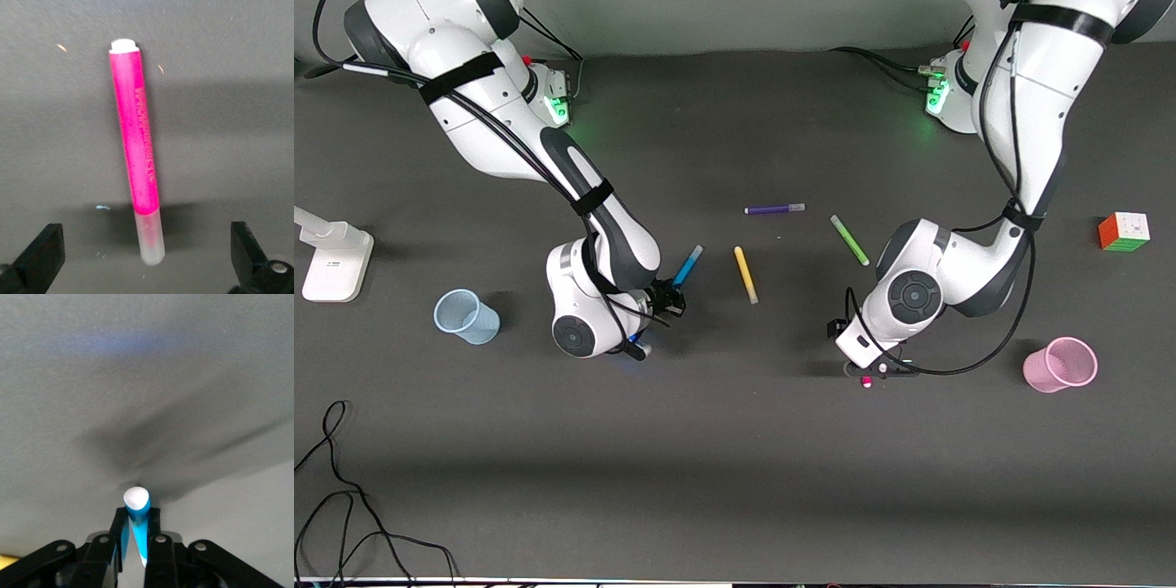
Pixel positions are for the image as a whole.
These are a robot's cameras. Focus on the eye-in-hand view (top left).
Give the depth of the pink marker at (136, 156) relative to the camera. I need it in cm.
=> 16.2 cm or so.
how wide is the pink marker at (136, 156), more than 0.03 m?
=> Nope.
